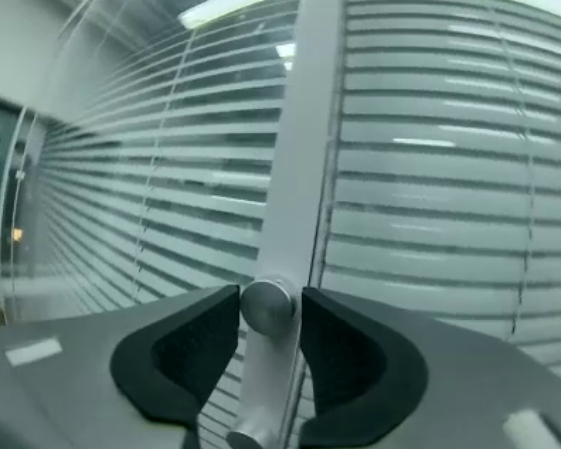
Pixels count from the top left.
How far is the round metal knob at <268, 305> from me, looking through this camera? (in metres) 0.123 m.
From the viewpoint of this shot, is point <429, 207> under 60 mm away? No.
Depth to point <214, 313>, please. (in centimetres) 9.3 cm.
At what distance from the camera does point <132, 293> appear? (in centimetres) 22.5 cm.
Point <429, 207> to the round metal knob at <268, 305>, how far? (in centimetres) 11.1 cm.
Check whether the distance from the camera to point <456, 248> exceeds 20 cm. No.
